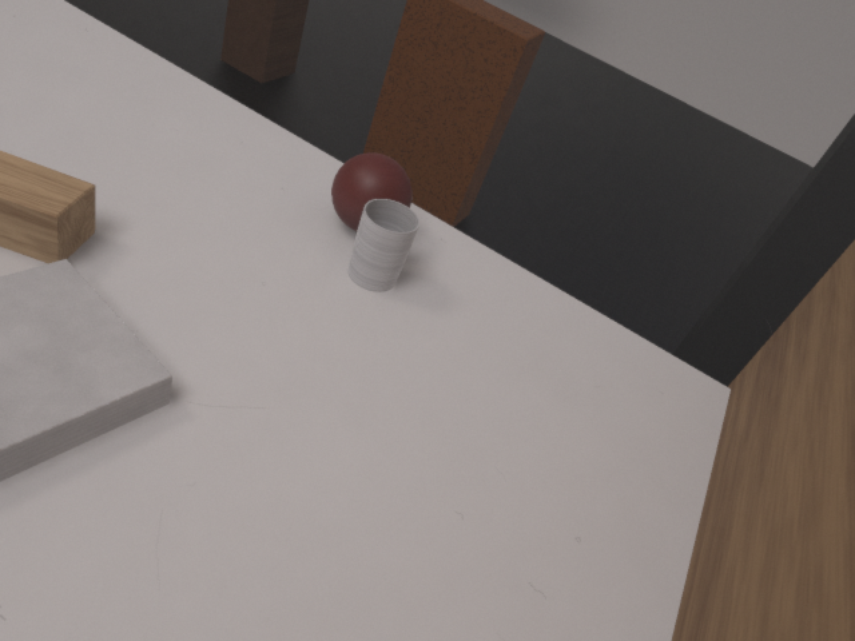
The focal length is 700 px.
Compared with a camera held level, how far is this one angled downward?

~38°

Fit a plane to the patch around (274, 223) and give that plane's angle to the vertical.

~90°

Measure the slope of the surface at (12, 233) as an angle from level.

~90°

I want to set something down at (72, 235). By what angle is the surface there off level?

~90°

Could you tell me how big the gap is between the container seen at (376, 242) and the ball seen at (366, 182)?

~0.010 m

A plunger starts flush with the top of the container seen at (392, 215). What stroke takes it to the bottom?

~0.049 m

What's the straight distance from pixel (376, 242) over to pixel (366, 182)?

~0.058 m

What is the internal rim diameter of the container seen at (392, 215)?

~0.037 m

